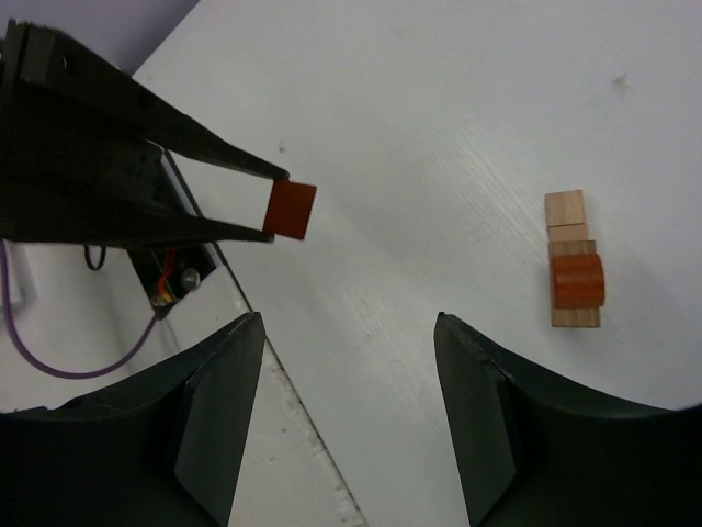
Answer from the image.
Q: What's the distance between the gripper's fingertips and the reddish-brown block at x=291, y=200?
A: About 10.7 centimeters from the reddish-brown block at x=291, y=200.
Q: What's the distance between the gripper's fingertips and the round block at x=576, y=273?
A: About 19.8 centimeters from the round block at x=576, y=273.
